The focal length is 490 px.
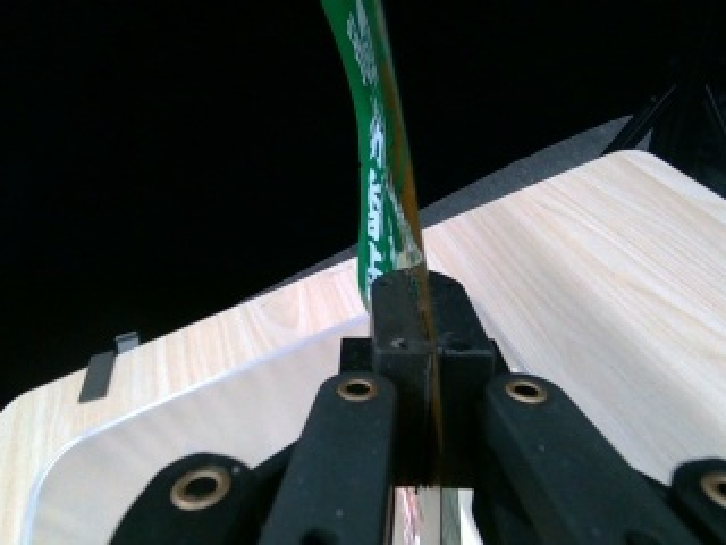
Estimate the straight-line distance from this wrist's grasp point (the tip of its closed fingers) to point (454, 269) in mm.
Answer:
297

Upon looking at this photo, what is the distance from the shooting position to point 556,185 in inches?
17.52

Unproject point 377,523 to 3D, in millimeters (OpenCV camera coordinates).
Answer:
(1, 25, 49)

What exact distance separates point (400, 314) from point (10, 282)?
3.290 ft

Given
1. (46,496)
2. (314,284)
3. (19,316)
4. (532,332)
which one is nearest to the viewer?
(46,496)

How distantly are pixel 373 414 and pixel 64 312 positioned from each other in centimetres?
104.7

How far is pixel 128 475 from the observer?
27.2cm

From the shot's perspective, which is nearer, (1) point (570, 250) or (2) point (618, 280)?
(2) point (618, 280)

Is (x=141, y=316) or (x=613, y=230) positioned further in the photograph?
(x=141, y=316)

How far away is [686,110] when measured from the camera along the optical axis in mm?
1143

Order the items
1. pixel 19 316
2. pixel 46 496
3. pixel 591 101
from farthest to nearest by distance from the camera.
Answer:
pixel 591 101 → pixel 19 316 → pixel 46 496

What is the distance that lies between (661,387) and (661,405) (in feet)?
0.042

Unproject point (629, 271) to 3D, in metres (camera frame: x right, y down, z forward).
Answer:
(0.197, -0.001, 0.362)

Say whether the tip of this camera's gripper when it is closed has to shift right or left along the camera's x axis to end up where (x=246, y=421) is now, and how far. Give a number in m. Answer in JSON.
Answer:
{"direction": "left", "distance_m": 0.075}

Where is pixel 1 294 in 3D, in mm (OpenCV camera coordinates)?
(-646, 38, 874)

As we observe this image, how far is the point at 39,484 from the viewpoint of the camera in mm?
238

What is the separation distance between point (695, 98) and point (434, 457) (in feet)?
4.467

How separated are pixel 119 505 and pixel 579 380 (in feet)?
0.934

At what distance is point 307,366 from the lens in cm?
26.7

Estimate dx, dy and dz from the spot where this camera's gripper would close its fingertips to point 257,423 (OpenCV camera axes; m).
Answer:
(-0.069, 0.080, 0.170)

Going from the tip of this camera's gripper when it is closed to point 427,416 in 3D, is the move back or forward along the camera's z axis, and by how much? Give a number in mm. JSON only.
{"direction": "back", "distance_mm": 34}

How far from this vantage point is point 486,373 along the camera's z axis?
0.075 meters

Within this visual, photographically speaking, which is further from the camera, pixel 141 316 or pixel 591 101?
pixel 591 101

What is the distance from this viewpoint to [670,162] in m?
1.230

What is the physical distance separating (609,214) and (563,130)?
2.982ft

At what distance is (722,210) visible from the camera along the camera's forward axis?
1.260ft

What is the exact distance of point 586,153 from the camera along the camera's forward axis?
1.238 m
